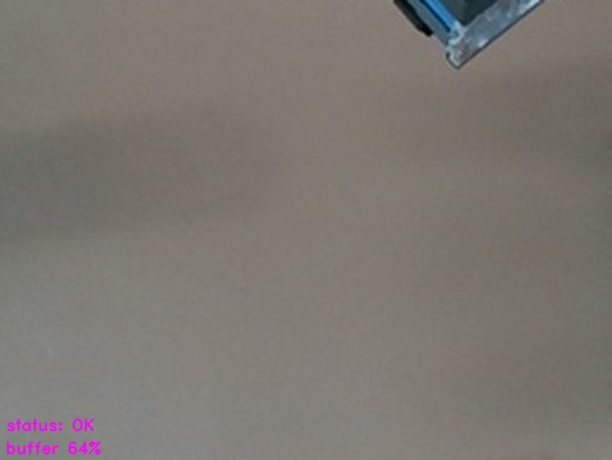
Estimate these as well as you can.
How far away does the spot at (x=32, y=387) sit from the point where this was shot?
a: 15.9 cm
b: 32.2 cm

b: 32.2 cm

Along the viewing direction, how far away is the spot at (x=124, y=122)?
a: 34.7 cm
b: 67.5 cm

a: 34.7 cm

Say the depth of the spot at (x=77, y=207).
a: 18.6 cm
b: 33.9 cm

b: 33.9 cm

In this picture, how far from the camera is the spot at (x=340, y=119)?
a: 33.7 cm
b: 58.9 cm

a: 33.7 cm

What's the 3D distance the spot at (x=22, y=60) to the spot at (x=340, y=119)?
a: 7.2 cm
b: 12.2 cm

b: 12.2 cm

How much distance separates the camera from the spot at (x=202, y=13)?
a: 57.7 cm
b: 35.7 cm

b: 35.7 cm

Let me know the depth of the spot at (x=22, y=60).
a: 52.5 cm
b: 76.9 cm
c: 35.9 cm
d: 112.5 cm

c: 35.9 cm

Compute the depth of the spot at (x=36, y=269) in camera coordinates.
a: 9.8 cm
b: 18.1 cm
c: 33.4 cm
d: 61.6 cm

c: 33.4 cm

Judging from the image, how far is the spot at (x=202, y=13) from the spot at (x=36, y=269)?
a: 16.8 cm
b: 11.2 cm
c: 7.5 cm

b: 11.2 cm

